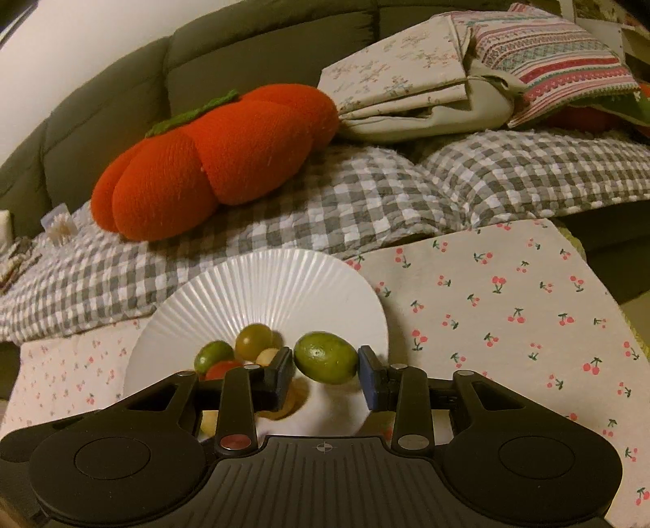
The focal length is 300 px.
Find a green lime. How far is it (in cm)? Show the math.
Location: (326, 358)
Endpoints: (321, 382), (329, 333)
Size in pixels = √((329 − 321)² + (382 − 333)²) = 50 px
Real size ≈ 2.2 cm
Distance from the camera = focal length × real size ÷ size in pixels = 300 × 2.2 ÷ 50 = 13.2 cm
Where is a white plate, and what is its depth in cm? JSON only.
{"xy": [299, 292], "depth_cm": 25.0}
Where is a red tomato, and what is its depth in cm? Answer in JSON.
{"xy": [215, 371], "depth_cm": 18.7}
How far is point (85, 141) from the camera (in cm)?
64.2
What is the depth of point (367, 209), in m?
0.30
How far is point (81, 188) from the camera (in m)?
0.70
